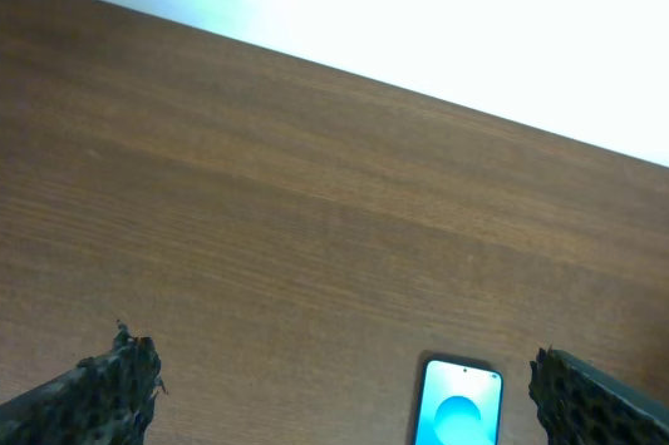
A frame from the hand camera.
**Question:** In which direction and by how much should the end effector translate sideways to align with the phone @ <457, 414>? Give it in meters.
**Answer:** Right by 0.094 m

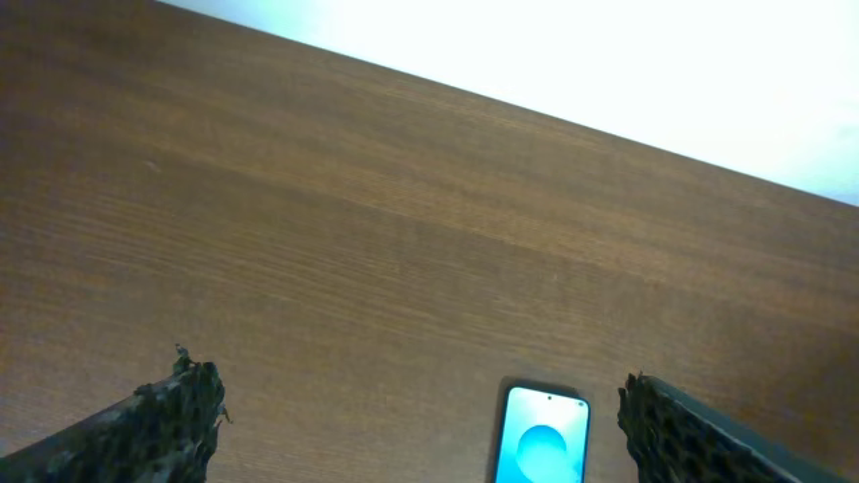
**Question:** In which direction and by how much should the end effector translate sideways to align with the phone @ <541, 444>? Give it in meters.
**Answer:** Right by 0.094 m

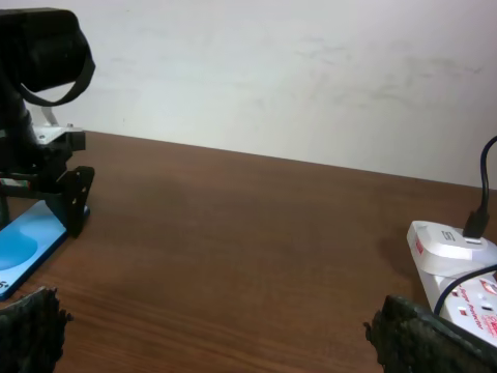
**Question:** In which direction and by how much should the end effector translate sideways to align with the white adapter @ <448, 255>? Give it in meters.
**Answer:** Right by 0.215 m

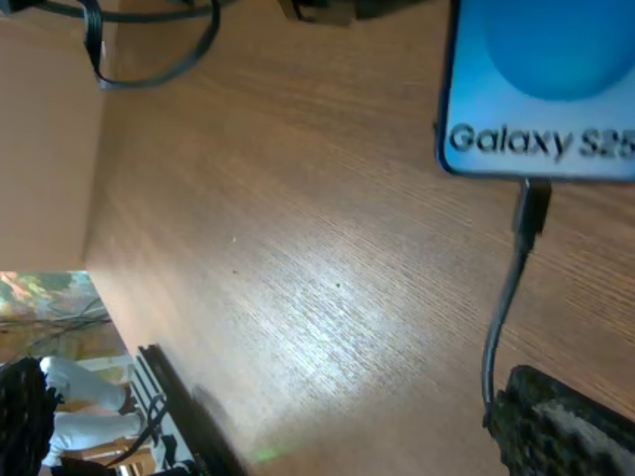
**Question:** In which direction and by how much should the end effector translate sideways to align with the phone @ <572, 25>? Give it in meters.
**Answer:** Right by 0.096 m

